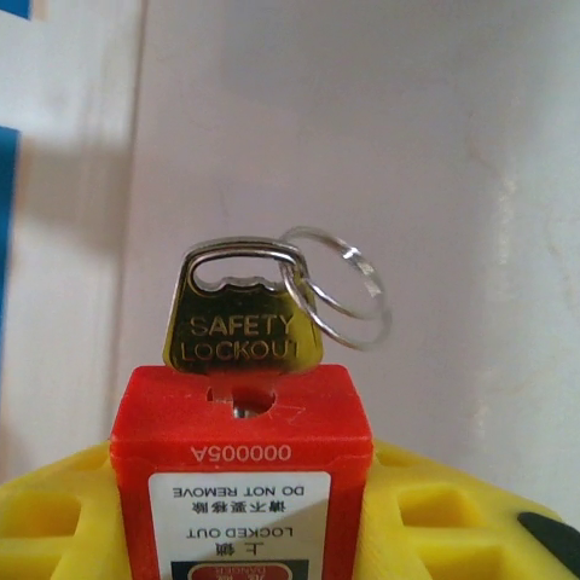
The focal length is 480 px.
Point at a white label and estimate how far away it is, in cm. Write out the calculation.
Position in the image: (224, 525)
Edge pixels: (154, 525), (325, 525)
Size in pixels = 325 - 154 = 171 px
Physical size ≈ 2.6 cm
Distance from the camera = focal length · physical size / size in pixels = 480 · 2.6 / 171 = 7.3 cm
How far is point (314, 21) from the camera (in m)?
0.319
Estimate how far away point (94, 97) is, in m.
0.576
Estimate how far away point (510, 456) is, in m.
0.197
